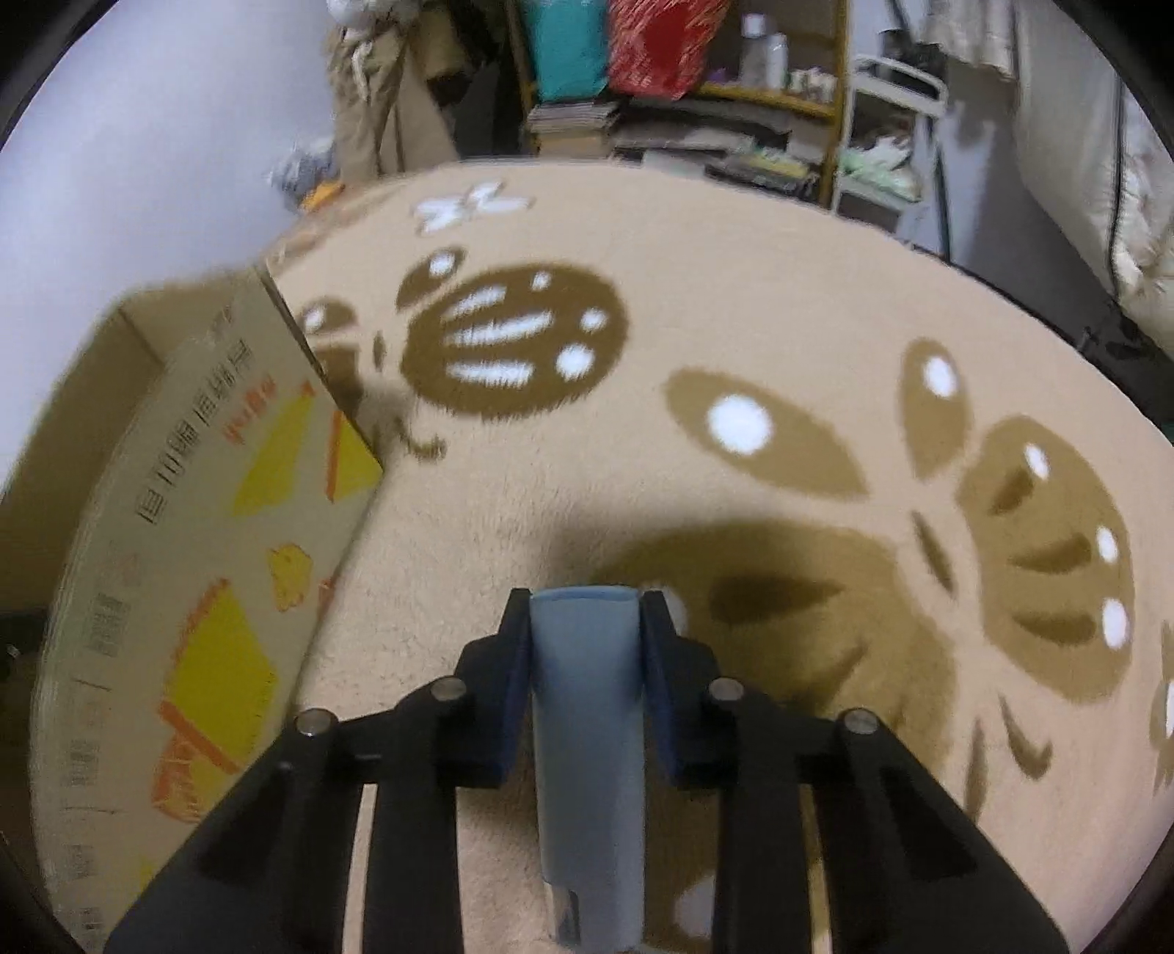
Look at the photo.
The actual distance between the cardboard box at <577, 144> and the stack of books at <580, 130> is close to 1.6 in.
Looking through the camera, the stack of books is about 31.1 in away.
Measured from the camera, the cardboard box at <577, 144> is 32.5 in away.
